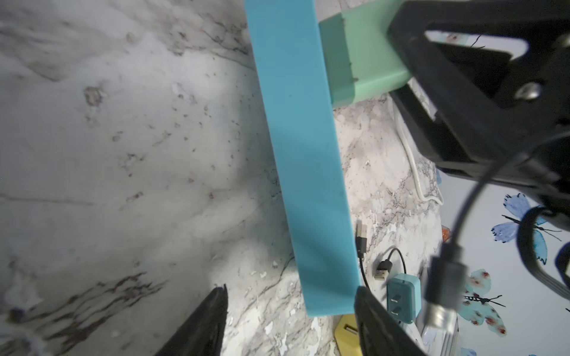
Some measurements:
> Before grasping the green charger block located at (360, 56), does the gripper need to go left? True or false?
False.
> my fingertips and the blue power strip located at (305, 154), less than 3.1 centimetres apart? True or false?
False.
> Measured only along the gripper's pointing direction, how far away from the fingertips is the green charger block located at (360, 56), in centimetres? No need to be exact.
5 centimetres in the pointing direction.
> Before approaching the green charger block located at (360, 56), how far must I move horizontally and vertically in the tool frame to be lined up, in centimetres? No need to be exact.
Move the gripper 4 centimetres to the right and 10 centimetres up.
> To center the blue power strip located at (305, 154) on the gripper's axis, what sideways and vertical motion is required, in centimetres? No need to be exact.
The sideways and vertical offset from the gripper's axis to the blue power strip located at (305, 154) is 1 centimetre to the right and 6 centimetres up.
